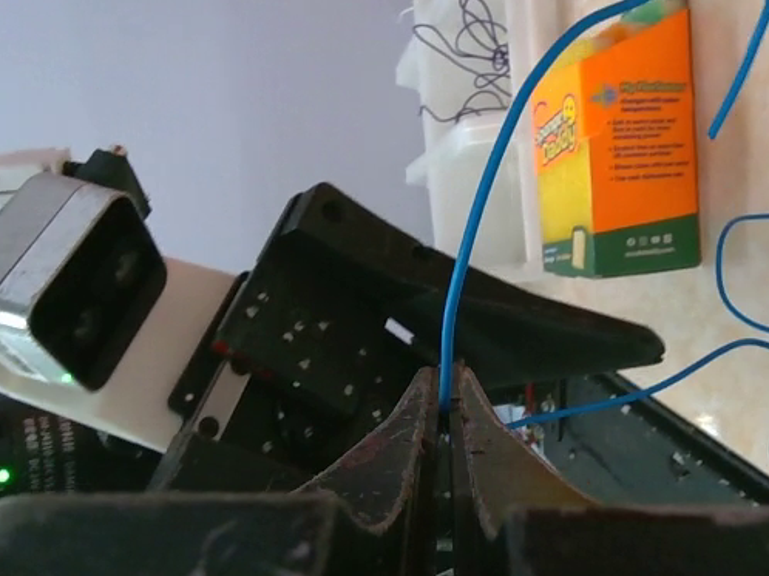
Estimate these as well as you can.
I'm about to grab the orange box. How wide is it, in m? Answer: 0.09
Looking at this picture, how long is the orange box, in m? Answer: 0.13
